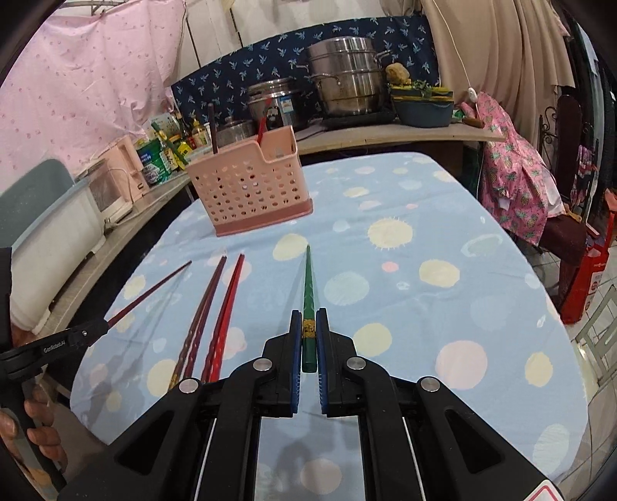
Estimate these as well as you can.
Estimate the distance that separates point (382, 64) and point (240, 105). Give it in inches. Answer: 30.2
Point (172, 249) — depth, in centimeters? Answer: 43.9
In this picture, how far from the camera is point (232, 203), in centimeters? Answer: 38.0
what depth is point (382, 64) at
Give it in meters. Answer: 0.737
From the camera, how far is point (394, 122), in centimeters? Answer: 76.9
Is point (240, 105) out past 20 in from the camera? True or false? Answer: True.
